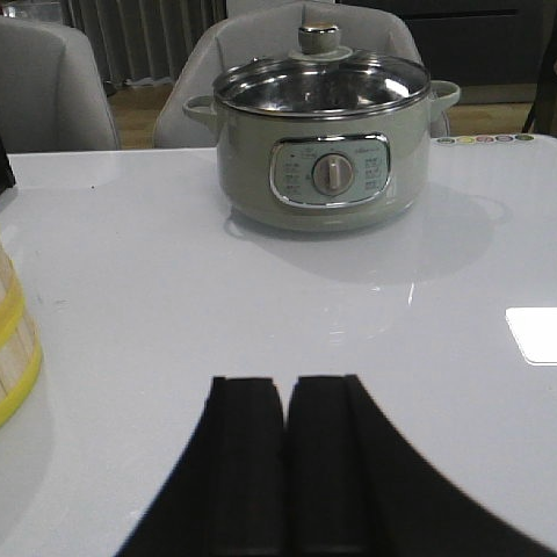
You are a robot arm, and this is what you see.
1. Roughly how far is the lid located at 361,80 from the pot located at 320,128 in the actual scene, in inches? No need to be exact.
4
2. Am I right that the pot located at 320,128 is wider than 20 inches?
No
